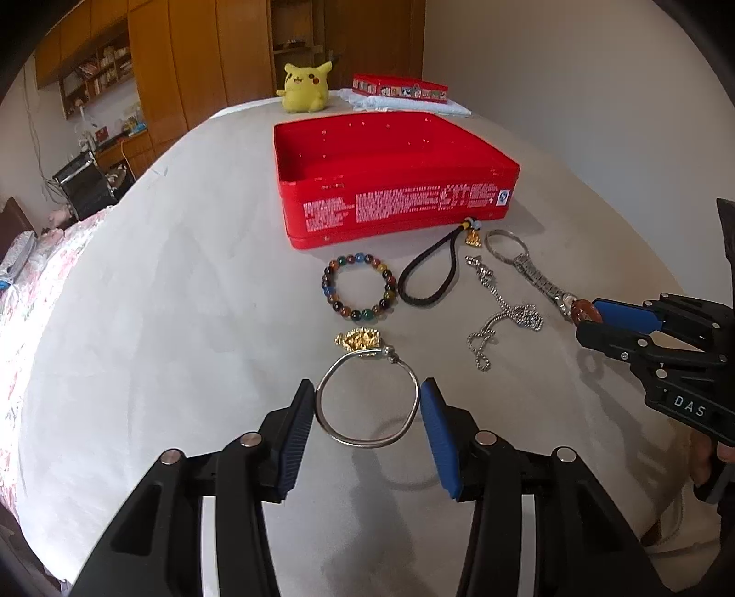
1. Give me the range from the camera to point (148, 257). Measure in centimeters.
24.6 centimeters
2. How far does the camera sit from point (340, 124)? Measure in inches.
13.8 inches
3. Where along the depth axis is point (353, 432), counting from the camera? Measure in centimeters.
15.0 centimeters
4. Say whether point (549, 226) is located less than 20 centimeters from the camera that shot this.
no
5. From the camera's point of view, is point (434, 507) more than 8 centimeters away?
yes
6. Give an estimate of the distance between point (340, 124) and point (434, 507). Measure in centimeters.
45.4 centimeters
